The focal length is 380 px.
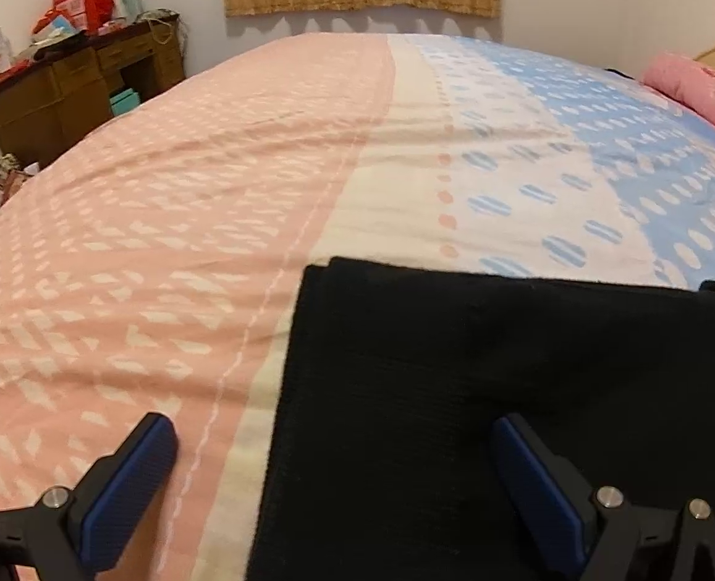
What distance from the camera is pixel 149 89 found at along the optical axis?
1.724 m

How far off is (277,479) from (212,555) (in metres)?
0.029

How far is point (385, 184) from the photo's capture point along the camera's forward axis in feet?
0.789

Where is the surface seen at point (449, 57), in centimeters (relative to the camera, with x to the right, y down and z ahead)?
(21.0, -51.1, 70.1)

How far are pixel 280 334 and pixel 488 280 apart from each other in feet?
0.260

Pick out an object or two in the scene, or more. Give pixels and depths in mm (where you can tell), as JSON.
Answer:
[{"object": "pink pillow", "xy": [712, 98]}, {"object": "bed sheet", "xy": [156, 234], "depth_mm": 185}, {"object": "wooden desk", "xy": [82, 80], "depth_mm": 1118}]

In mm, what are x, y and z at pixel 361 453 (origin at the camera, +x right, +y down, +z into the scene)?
(1, 44, 96)

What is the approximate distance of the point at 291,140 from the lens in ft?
0.951

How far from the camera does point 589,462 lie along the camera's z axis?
0.097 meters

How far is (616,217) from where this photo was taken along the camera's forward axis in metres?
0.237

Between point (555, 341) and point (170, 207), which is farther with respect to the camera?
point (170, 207)

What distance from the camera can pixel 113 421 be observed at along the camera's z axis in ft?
0.337

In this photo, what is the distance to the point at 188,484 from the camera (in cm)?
9.2

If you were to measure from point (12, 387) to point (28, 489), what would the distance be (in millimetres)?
50

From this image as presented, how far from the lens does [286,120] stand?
0.329 metres

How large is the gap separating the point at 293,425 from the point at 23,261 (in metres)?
0.214

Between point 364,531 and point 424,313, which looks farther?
point 424,313

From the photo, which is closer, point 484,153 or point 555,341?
point 555,341
